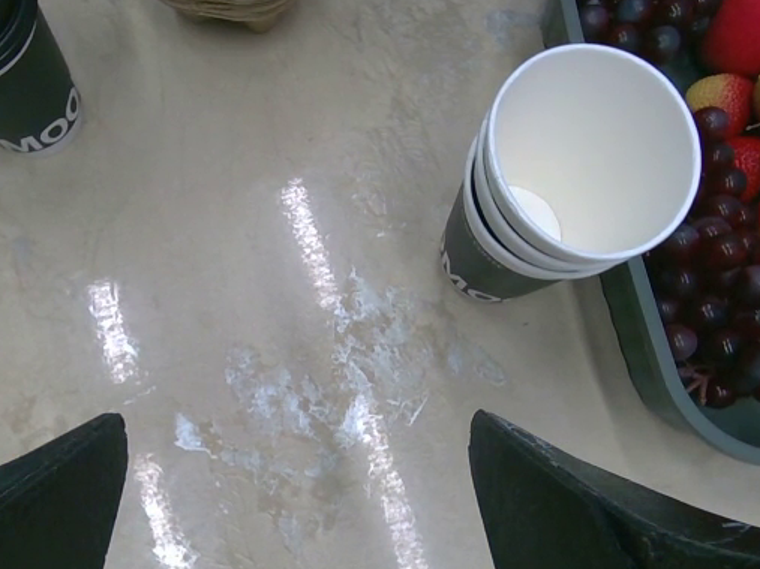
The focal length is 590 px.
Question: Please report the left/right offset of the dark fruit tray at (x=748, y=428) from the gripper.
A. right by 0.268 meters
B. left by 0.268 meters
Answer: A

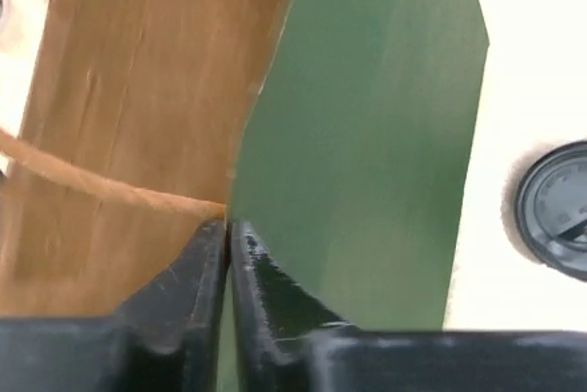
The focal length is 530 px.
Question: Please report the left/right offset of the black lid at (x=582, y=201) from the gripper.
A. right by 0.238 meters
B. left by 0.238 meters
Answer: A

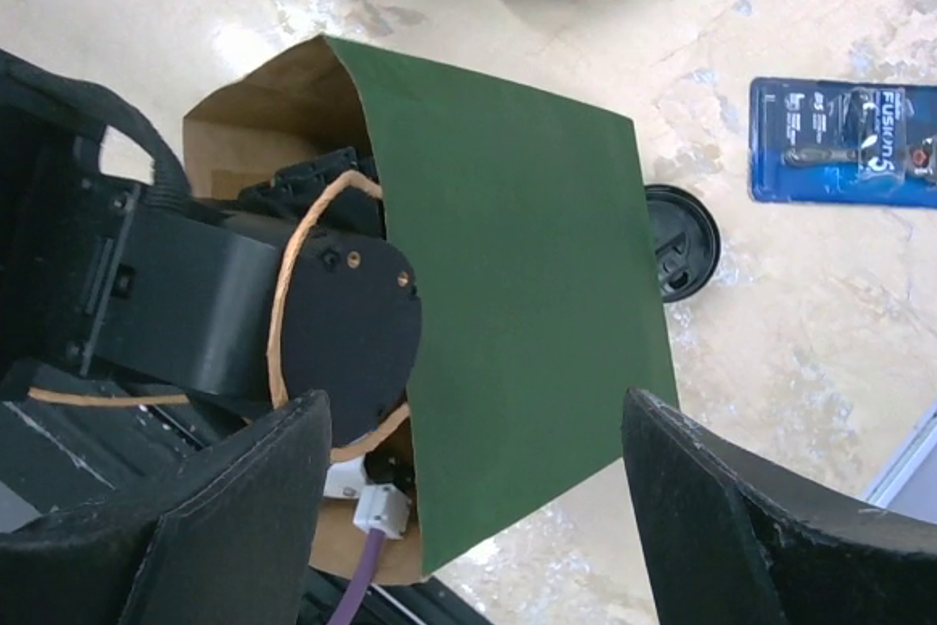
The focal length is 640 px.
Question: Please report the left/right offset of the green sheet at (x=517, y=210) from the gripper.
Answer: Right by 0.018 meters.

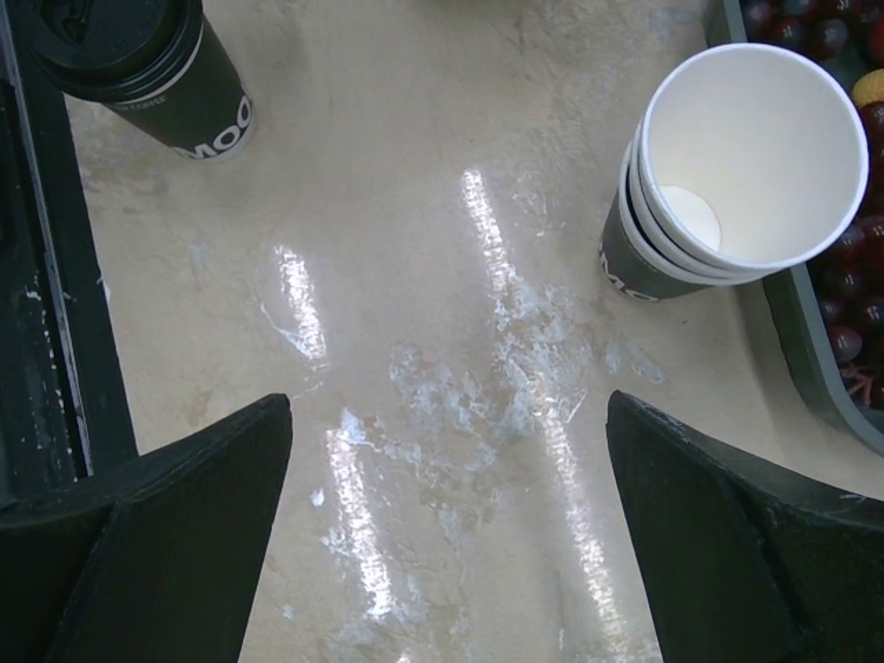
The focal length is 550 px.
Question: Please report the left/right offset of the dark fruit tray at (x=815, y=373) from the gripper.
A. right by 0.188 meters
B. left by 0.188 meters
Answer: A

